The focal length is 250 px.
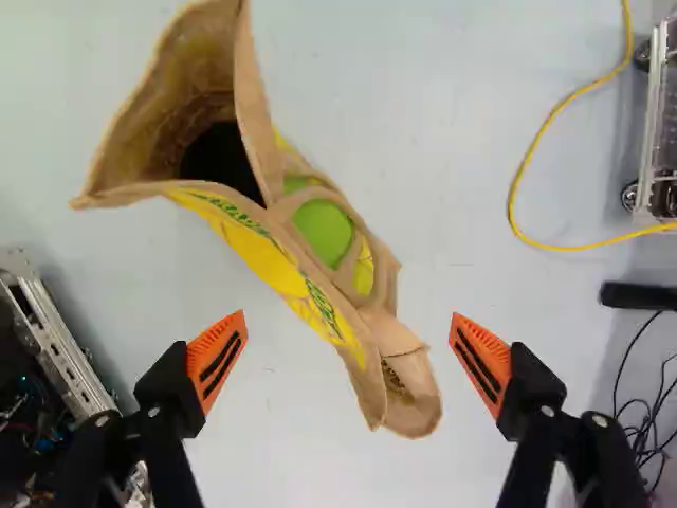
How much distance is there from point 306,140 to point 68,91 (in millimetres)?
413

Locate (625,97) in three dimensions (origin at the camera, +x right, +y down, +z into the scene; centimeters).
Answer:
(66.6, -40.4, 57.6)

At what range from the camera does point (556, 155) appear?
1.893 feet

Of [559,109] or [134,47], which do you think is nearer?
[134,47]

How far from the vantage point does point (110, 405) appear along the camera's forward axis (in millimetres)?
467

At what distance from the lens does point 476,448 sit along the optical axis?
71.7 cm

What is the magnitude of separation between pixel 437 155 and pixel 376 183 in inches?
5.74

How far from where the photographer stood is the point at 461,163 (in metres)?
0.55

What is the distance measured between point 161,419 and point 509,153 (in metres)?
0.70

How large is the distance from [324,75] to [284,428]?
0.77 m

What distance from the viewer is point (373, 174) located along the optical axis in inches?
20.56

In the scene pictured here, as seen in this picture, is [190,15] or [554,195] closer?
[190,15]

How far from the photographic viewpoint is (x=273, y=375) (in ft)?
1.88

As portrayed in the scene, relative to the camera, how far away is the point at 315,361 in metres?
0.58

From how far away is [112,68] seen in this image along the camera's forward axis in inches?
16.29

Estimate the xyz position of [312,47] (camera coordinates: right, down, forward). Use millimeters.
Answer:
(-67, -401, 458)

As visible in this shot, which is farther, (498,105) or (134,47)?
(498,105)
